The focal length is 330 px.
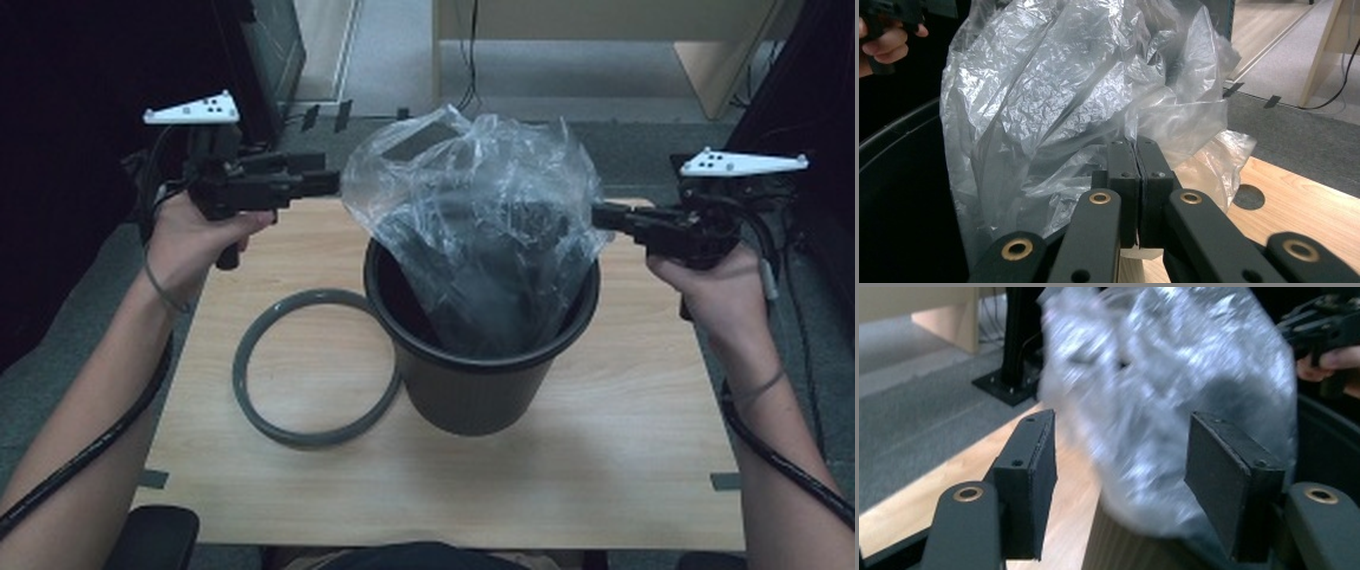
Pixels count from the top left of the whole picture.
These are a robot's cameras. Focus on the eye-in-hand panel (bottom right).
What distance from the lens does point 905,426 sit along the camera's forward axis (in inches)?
55.19

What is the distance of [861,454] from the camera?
4.058 feet

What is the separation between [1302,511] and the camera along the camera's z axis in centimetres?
6.5

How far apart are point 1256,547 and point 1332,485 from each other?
0.299 meters

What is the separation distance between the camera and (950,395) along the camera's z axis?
5.380 feet

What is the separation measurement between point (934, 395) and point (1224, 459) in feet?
5.858

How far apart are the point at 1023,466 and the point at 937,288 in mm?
1902

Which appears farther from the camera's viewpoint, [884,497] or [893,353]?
[893,353]

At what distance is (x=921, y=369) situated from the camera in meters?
1.751

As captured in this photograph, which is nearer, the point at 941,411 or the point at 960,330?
the point at 941,411

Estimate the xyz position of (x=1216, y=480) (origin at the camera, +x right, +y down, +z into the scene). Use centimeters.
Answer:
(2.7, 1.3, 8.7)

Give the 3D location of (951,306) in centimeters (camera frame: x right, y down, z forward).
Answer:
(-86.1, -66.8, 174.3)

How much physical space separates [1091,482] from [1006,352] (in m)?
1.338

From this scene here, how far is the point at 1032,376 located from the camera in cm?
189.1

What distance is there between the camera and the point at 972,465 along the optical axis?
0.508 meters

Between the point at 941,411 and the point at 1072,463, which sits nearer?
the point at 1072,463

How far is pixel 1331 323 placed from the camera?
12.96 inches
